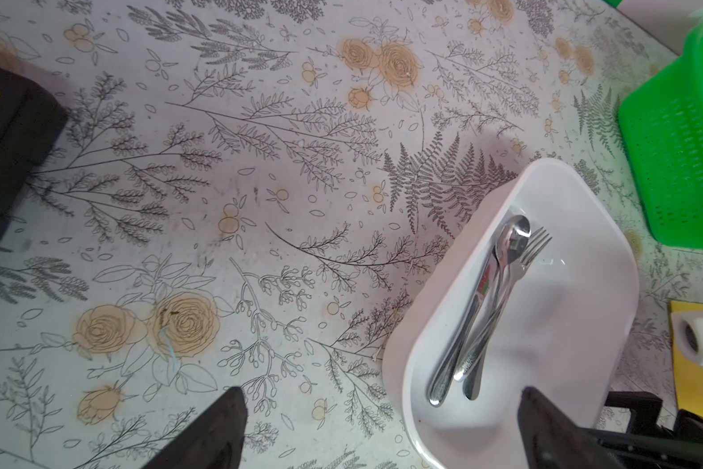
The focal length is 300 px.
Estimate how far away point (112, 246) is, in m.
0.185
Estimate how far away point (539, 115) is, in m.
0.354
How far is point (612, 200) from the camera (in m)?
0.386
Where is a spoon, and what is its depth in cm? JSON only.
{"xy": [513, 234], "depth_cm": 26.8}
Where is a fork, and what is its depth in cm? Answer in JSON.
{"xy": [516, 270], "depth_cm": 28.2}
